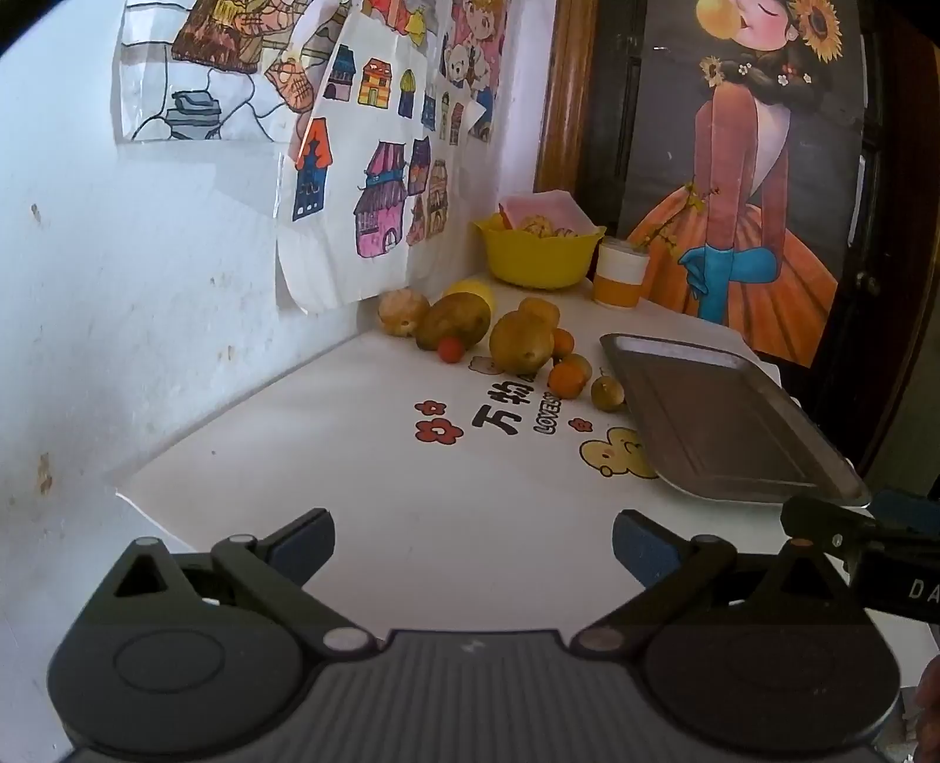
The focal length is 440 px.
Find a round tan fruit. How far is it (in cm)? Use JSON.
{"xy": [520, 340], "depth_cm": 35.2}
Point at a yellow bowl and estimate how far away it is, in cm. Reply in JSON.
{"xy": [520, 258], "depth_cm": 61.9}
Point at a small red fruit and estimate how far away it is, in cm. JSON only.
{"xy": [452, 351], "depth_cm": 37.4}
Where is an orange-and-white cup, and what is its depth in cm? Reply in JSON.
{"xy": [621, 266], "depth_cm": 61.4}
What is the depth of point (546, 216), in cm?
62.8
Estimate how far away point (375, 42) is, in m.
0.263
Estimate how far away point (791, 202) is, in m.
0.734
